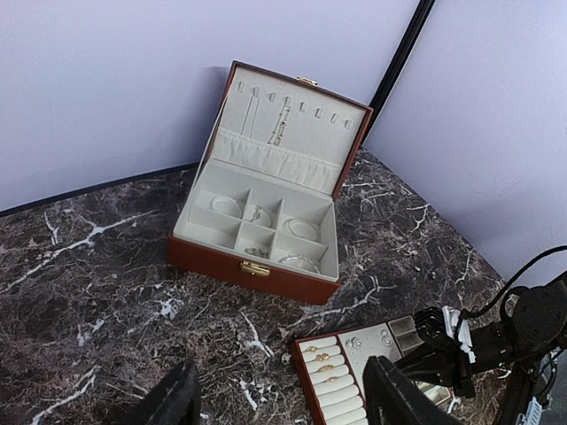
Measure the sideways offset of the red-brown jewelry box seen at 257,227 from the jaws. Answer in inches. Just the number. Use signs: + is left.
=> 1.3
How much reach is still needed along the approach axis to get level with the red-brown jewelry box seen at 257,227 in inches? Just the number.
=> 13.4
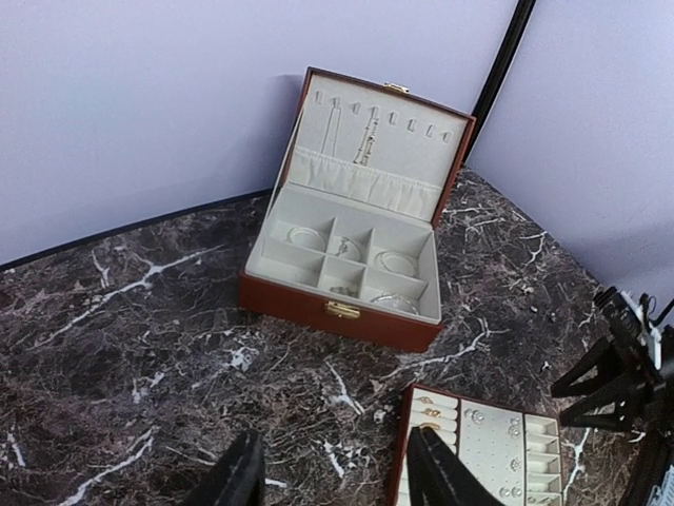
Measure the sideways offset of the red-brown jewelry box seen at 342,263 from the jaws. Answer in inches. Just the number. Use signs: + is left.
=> -0.5
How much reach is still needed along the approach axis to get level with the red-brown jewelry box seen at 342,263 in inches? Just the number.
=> 13.7
